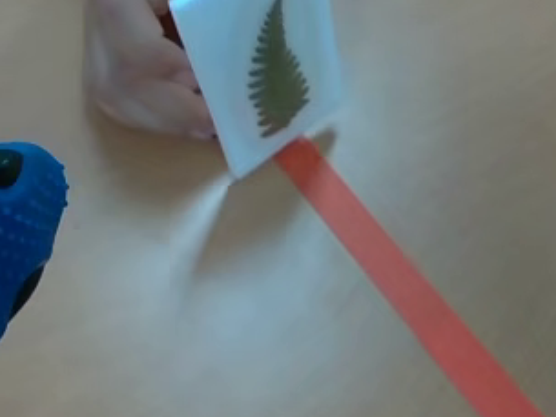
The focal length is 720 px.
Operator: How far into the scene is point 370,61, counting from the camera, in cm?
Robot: 37.4 cm.
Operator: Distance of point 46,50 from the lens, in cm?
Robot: 36.4 cm.
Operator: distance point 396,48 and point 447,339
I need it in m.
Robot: 0.164 m.
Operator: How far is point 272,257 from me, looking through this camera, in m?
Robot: 0.310 m.
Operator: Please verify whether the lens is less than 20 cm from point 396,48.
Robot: No.
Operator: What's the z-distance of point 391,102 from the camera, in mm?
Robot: 360 mm.
